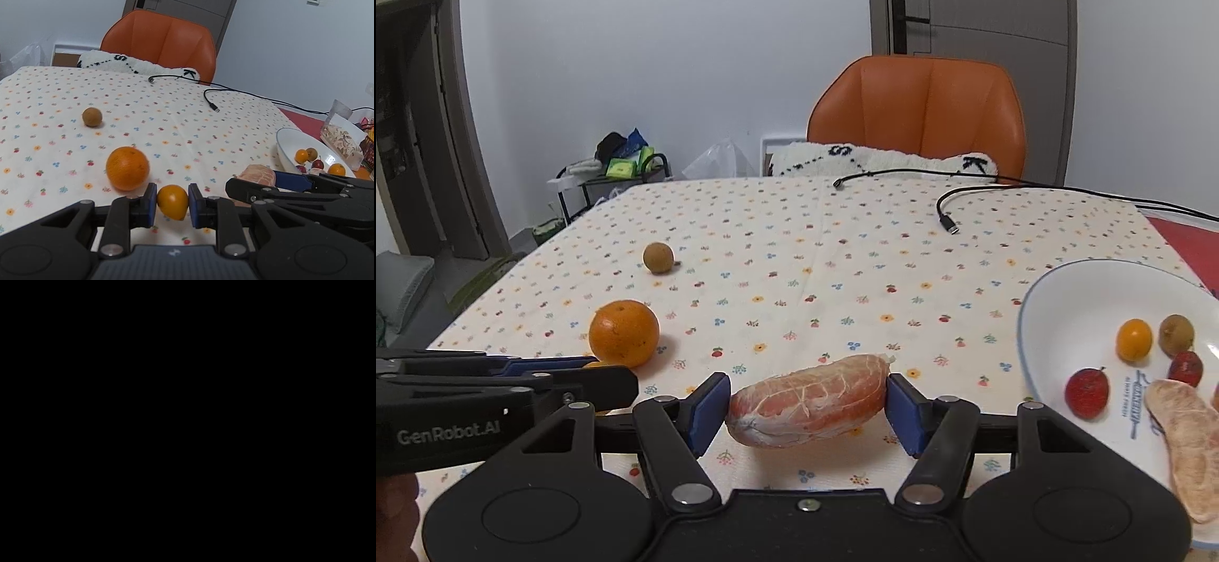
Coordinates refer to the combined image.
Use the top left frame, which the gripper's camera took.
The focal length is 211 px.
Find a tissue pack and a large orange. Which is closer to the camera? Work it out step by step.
Tissue pack: pixel (342, 142), depth: about 43.5 cm
Large orange: pixel (127, 168), depth: about 17.8 cm
Compare the depths: 17.8 < 43.5
Closer: large orange
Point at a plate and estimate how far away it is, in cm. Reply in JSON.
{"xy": [286, 142], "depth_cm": 34.6}
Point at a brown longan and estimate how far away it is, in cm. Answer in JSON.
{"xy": [92, 117], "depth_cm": 25.5}
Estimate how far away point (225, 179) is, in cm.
25.2
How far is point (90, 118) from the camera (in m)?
0.255
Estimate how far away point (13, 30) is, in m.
1.111
